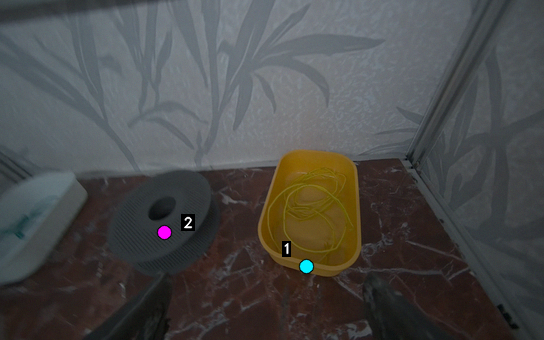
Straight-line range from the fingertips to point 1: 23.6 cm.
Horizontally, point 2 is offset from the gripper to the left.
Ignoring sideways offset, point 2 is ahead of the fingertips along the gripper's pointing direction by 20.2 cm.
